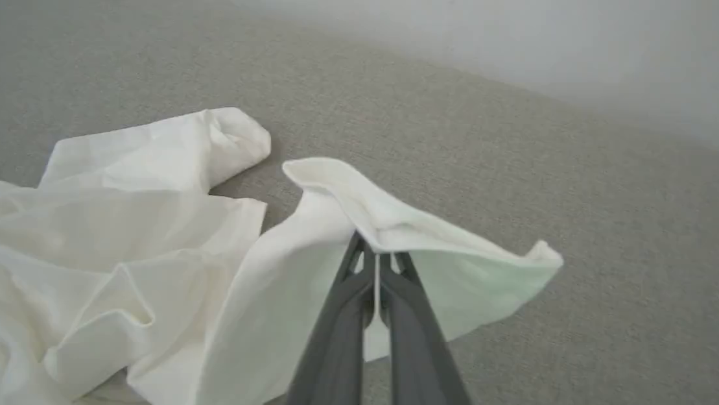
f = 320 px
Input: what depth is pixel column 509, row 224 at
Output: 9.1 in
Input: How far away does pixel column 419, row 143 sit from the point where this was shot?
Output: 10.6 in
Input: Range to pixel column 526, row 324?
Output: 7.9 in
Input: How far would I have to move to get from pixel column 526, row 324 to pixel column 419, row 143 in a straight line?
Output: 6.2 in
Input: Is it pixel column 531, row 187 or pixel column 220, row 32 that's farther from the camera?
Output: pixel column 220, row 32
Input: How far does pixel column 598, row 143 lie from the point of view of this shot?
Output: 10.8 in
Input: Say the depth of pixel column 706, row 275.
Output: 8.4 in
